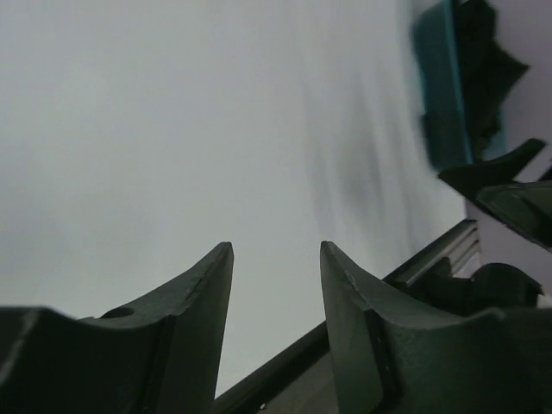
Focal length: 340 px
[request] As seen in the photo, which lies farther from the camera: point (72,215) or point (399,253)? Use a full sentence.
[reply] Checking point (72,215) against point (399,253), the farther from the camera turns out to be point (399,253).
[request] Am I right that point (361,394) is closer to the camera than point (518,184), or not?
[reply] Yes
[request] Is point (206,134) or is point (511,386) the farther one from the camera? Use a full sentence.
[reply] Between point (206,134) and point (511,386), the greater distance from the camera belongs to point (206,134).
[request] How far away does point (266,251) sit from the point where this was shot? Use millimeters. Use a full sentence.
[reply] The depth of point (266,251) is 330 millimeters.
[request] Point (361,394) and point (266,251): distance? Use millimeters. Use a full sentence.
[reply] The segment joining point (361,394) and point (266,251) has a length of 252 millimeters.
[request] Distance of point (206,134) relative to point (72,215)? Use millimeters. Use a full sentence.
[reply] Point (72,215) and point (206,134) are 123 millimeters apart.
